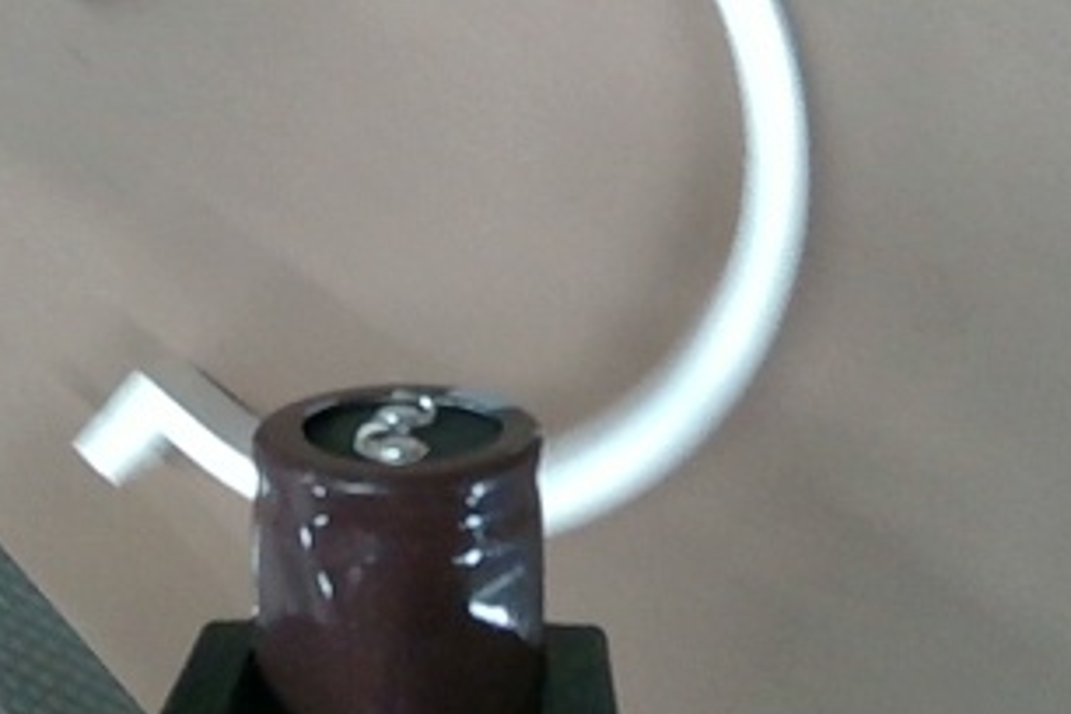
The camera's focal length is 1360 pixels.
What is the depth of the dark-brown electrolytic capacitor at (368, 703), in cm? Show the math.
Actual size ≈ 2.8 cm
Edge pixels: (274, 703), (540, 703)
Size in the image = 540 − 274 = 266 px
Distance from the camera = focal length × actual size ÷ size in the image = 1360 × 2.8 ÷ 266 = 14.3 cm
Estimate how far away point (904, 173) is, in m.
0.270
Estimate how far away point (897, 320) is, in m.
0.277
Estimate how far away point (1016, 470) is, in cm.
27.8
